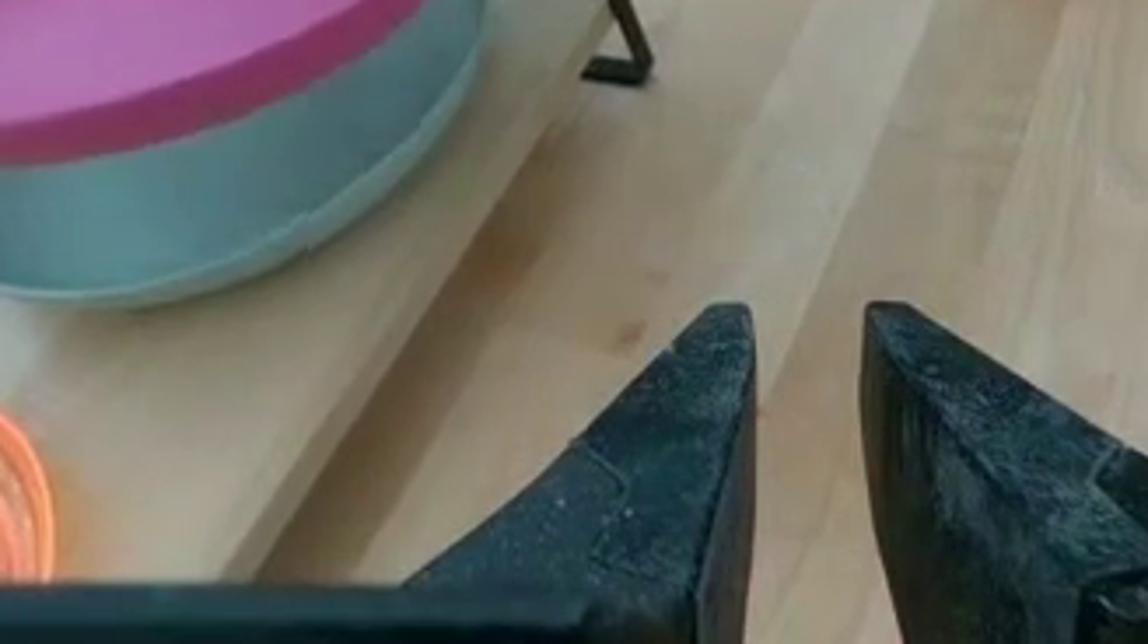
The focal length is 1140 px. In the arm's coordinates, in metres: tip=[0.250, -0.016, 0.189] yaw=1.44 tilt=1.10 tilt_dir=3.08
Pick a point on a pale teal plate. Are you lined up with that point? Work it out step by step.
Pale teal plate: pixel (197, 201)
Where the gripper would land if lowered straight down: below the image
Error right in the image ≈ -0.193 m
Error up in the image ≈ 0.175 m
Image right, in the arm's axes = (cos(yaw), sin(yaw)) = (cos(1.44), sin(1.44)) = (0.130, 0.991)
Image up, in the arm's axes = (-sin(yaw), cos(yaw)) = (-0.991, 0.130)
Move = error right · image right + error up · image up = -0.193 · (0.130, 0.991) + 0.175 · (-0.991, 0.130) = (-0.199, -0.169) m
Target = tip + move = (0.250, -0.016) + (-0.199, -0.169) = (0.051, -0.185) m
Length of the move = √((-0.199)² + (-0.169)²) = 0.261 m
Lined up (within 0.02 m)? 0.261 ≥ 0.02, so no
